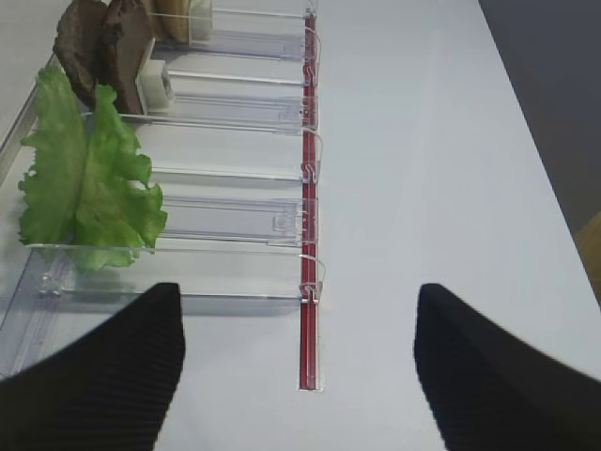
| the red strip near (308, 282) sideways correction (cm; use signs: + is right) | +0.5 |
| fingertip approach distance the red strip near (308, 282) (cm) | 16.9 |
